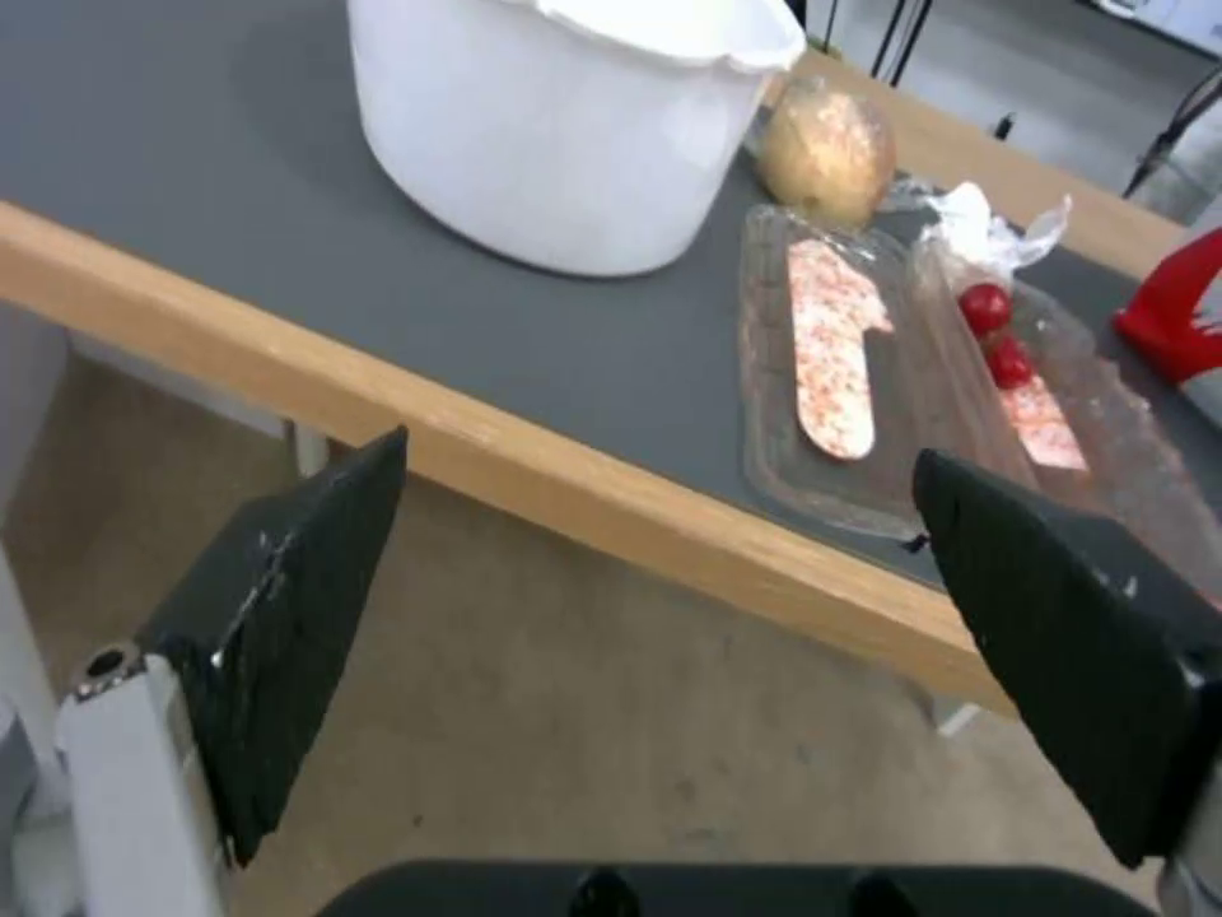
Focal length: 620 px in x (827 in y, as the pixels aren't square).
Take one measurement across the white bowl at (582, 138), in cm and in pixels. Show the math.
True span ~ 18.1 cm
Opposite edges: (365, 138), (744, 138)
Span in the image = 744 - 365 = 379 px
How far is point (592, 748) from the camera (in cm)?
101.5
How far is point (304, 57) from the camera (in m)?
0.343
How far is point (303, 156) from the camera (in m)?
0.286
